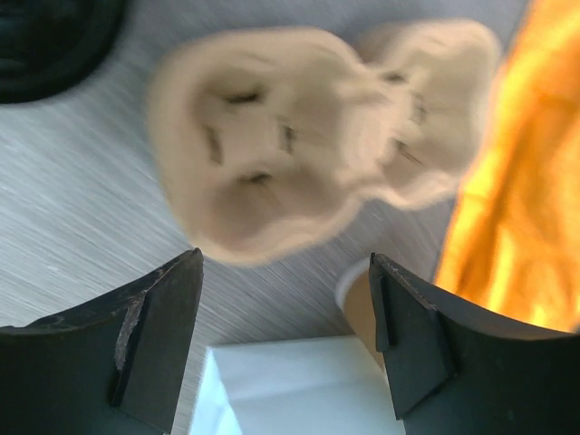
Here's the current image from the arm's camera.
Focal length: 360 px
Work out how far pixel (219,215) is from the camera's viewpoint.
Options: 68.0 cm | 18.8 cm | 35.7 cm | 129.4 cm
18.8 cm

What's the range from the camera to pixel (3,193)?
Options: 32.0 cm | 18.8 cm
18.8 cm

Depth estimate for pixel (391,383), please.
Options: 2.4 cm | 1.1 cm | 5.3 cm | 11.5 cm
11.5 cm

